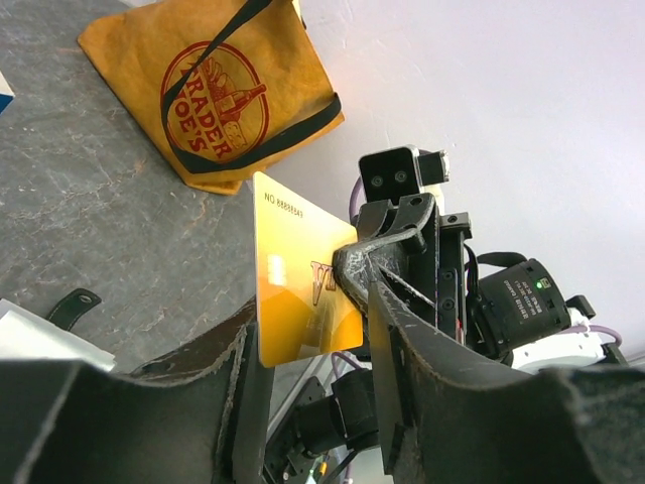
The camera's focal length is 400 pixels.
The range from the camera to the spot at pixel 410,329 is 10 cm.
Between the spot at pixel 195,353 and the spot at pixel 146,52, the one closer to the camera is the spot at pixel 195,353.
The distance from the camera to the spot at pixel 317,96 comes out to 50 cm.
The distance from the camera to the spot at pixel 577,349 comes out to 41 cm.
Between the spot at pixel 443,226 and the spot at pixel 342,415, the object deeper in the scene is the spot at pixel 342,415.
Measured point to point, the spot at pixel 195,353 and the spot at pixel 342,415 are 43 cm apart.
